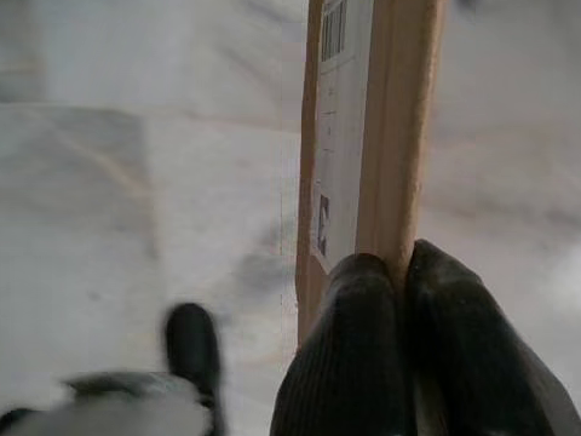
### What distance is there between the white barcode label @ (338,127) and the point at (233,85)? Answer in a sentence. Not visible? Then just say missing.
That's roughly 584 millimetres.

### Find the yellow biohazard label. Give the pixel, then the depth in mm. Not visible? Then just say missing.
missing

